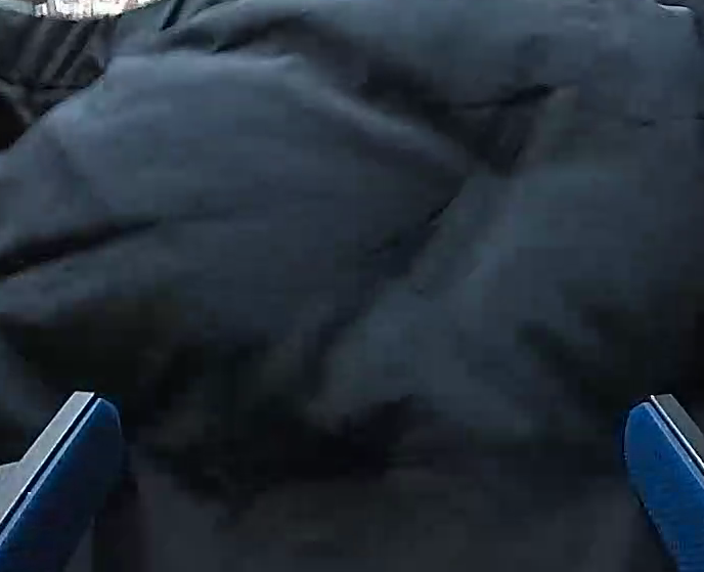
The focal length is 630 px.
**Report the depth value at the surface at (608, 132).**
15.8 centimeters.

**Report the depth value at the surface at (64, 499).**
9.1 centimeters.

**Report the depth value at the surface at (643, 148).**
15.5 centimeters.

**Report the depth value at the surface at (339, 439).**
12.8 centimeters.

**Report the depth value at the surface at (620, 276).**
13.7 centimeters.

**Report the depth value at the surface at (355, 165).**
15.2 centimeters.

